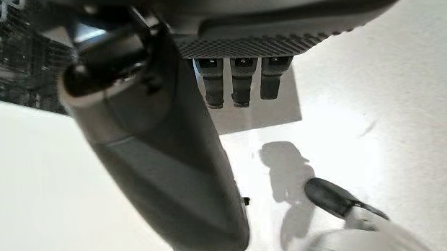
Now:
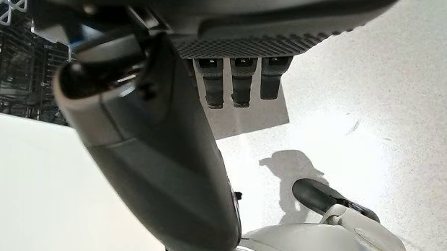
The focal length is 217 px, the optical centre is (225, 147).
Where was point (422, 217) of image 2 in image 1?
[433, 222]
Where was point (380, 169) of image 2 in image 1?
[394, 173]
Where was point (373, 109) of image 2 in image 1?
[390, 110]
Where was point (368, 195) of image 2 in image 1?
[380, 198]
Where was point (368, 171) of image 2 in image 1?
[381, 174]
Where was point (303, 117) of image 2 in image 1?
[316, 116]
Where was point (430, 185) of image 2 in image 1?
[443, 190]
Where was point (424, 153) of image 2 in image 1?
[439, 157]
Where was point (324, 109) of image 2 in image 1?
[339, 108]
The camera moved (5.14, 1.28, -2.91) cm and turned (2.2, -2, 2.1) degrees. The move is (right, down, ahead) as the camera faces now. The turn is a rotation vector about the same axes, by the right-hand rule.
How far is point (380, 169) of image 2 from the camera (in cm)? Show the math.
In image 1: (394, 173)
Lens distortion: small
With the camera's turn undone = (394, 173) rotated by (-2.2, 2, -2.1) degrees = (408, 176)
Parallax in x = 408 - 380 = 28 px
Pixels from centre = 408 - 225 = 183 px
Depth = (focal length * move right - pixels from centre * move ahead) / parallax = (217 * 5.14 - 183 * (-2.91)) / 28 = (1115.38 - (-532.53)) / 28 = 1647.91 / 28 = 58.9 cm
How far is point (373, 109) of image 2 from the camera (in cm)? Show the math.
In image 1: (390, 110)
Lens distortion: small
With the camera's turn undone = (390, 110) rotated by (-2.2, 2, -2.1) degrees = (400, 111)
Parallax in x = 400 - 373 = 27 px
Pixels from centre = 400 - 225 = 175 px
Depth = (focal length * move right - pixels from centre * move ahead) / parallax = (217 * 5.14 - 175 * (-2.91)) / 27 = (1115.38 - (-509.25)) / 27 = 1624.63 / 27 = 60.2 cm
